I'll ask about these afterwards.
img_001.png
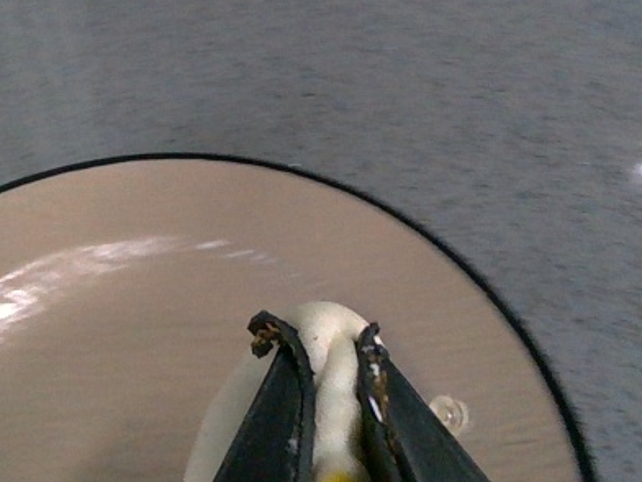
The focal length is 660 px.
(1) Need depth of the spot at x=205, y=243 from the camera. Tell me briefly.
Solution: About 9.0 in from the camera.
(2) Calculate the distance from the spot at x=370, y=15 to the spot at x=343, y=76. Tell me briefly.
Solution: My estimate is 2.7 in.
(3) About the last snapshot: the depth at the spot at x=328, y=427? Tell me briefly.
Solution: It's about 3.2 in away.
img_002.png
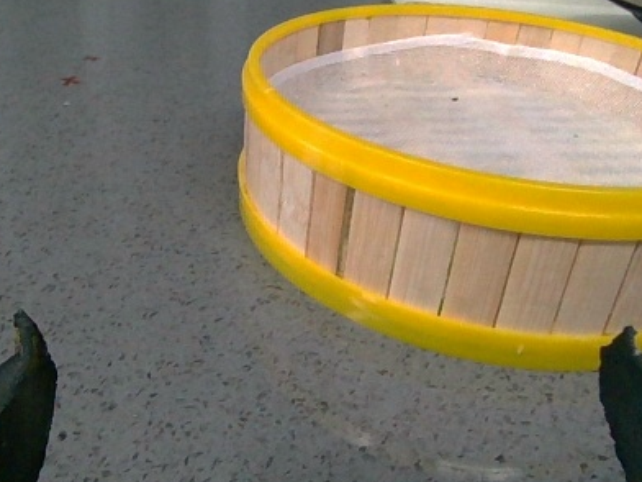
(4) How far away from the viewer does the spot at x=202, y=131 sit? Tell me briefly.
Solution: It's roughly 14.4 in from the lens.
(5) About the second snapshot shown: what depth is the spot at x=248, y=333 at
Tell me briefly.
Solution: I'd estimate 8.9 in.
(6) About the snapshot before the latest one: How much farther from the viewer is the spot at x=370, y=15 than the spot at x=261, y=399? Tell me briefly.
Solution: Just about 12.5 in.
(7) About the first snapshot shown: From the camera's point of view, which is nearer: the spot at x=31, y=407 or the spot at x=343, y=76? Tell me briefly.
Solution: The nearer one is the spot at x=31, y=407.
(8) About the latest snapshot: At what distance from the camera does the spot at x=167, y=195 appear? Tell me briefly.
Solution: The camera is 11.8 in from the spot at x=167, y=195.
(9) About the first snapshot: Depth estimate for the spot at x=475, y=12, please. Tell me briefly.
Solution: 16.0 in.
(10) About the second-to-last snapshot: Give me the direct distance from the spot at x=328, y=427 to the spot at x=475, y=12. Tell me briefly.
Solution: My estimate is 14.8 in.
